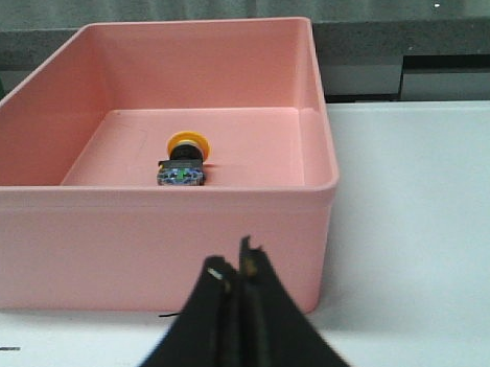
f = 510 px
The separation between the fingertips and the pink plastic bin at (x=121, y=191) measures 0.172 m.
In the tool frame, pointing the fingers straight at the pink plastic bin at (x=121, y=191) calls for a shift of 0.061 m to the left and 0.046 m down.
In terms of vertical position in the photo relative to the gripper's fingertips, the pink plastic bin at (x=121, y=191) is further up.
